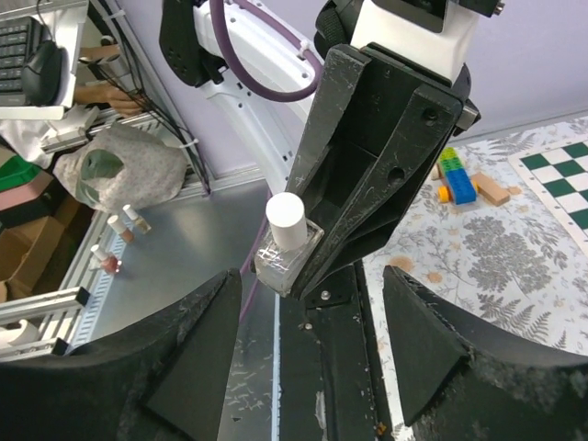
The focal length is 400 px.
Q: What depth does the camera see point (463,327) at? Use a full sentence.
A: Measured from the camera, point (463,327) is 8.3 cm away.
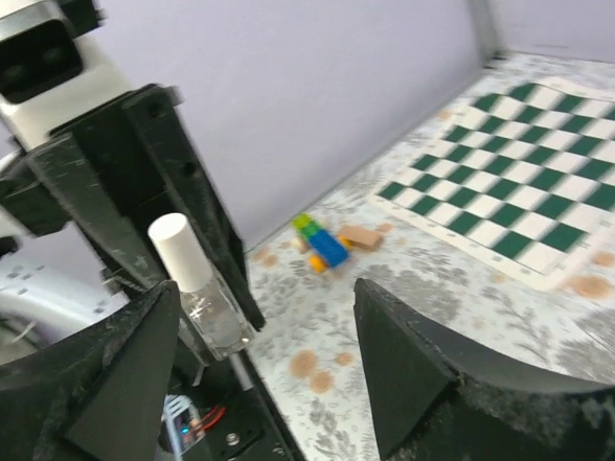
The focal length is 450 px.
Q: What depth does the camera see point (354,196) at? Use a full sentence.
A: Measured from the camera, point (354,196) is 77.6 cm away.
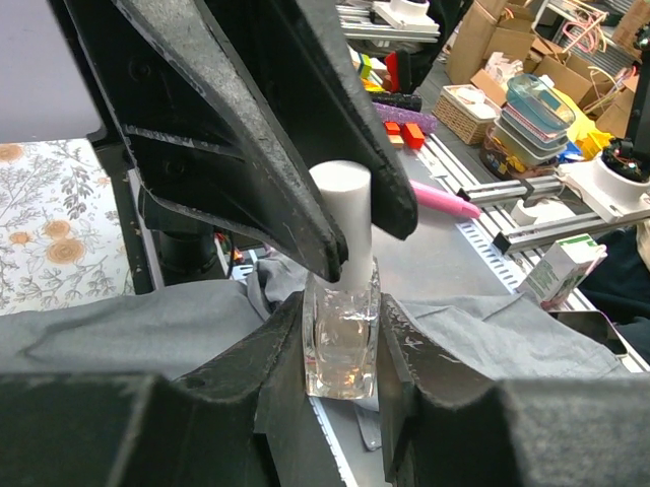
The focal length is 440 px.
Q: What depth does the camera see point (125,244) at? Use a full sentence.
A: Measured from the camera, point (125,244) is 55.7 cm away.
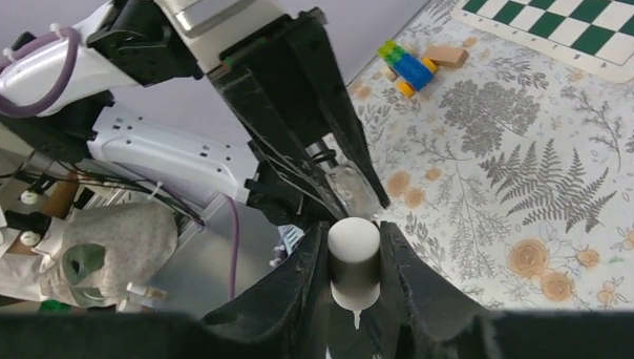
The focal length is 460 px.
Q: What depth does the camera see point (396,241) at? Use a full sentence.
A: Measured from the camera, point (396,241) is 11.3 cm away.
